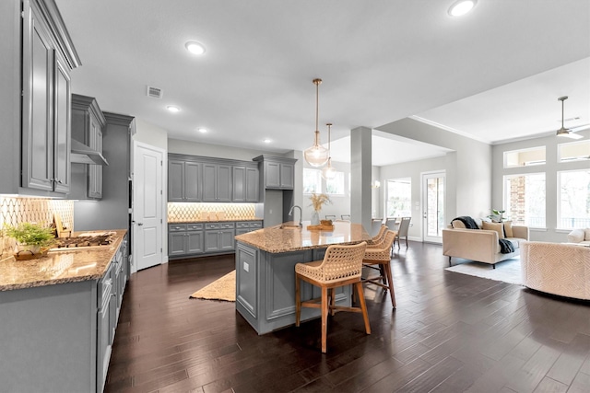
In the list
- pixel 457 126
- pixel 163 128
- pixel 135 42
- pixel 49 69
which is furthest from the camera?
pixel 457 126

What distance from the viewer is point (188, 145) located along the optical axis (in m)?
6.24

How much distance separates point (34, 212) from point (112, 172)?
4.88ft

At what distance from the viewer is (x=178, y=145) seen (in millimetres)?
6109

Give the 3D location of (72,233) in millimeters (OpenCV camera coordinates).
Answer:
(-2874, 476, 3260)

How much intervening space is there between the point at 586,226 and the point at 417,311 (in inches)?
255

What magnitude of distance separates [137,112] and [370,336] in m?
4.77

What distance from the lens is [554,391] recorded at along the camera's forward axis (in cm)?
174

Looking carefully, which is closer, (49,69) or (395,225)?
(49,69)

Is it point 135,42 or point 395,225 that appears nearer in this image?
point 135,42

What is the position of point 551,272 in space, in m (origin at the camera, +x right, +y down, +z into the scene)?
(3.53, 1.05, 3.47)

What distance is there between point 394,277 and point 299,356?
2845 millimetres

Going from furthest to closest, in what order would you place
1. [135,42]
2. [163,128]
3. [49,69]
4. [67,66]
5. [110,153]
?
[163,128], [110,153], [135,42], [67,66], [49,69]

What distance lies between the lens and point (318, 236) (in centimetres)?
295

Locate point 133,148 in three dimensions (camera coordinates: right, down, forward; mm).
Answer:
(-2891, -856, 4512)

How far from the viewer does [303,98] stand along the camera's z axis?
3.68 metres

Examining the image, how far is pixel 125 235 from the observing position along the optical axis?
3.65 metres

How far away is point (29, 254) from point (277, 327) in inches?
83.0

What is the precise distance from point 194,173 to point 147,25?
13.4 ft

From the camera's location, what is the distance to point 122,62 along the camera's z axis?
9.07 ft

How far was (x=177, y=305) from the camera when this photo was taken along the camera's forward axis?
3.19 m

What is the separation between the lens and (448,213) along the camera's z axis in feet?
22.8

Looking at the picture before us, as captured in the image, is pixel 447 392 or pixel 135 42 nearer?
pixel 447 392
